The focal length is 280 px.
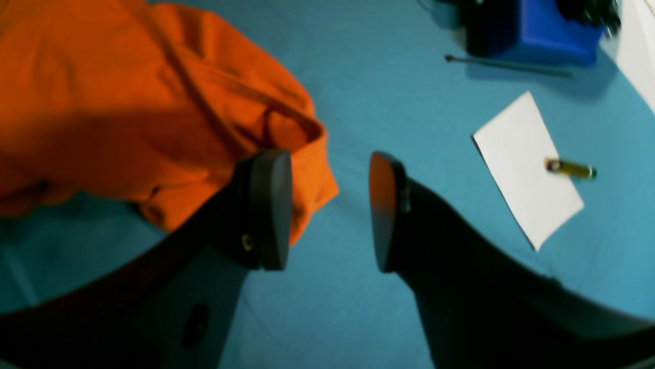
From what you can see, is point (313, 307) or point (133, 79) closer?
point (133, 79)

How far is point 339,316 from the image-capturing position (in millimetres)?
240

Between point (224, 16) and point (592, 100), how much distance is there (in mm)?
362

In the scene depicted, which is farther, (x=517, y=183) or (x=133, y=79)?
(x=517, y=183)

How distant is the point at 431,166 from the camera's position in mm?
248

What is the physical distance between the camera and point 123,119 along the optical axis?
0.489ft

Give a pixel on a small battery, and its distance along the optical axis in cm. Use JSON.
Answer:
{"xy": [570, 169], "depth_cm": 27.4}

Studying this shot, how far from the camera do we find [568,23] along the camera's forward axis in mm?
226

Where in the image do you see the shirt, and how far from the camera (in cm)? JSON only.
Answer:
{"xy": [128, 114], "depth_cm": 14.9}

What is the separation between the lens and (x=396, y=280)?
9.86 inches

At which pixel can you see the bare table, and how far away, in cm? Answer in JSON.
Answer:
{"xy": [389, 93], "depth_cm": 23.3}

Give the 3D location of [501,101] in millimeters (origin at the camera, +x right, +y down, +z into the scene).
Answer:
(162, -78, 261)

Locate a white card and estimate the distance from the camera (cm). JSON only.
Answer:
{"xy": [527, 165], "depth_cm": 27.3}

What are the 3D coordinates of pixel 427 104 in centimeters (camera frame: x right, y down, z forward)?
(8.5, -6.9, 24.2)

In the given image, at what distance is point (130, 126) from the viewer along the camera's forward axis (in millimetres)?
152

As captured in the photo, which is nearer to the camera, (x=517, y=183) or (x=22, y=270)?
(x=22, y=270)

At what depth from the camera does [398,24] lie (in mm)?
230

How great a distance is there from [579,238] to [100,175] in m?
0.42

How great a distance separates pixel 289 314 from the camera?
0.750 feet

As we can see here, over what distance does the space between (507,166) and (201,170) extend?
26.7 centimetres

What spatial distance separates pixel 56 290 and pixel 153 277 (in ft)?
0.66
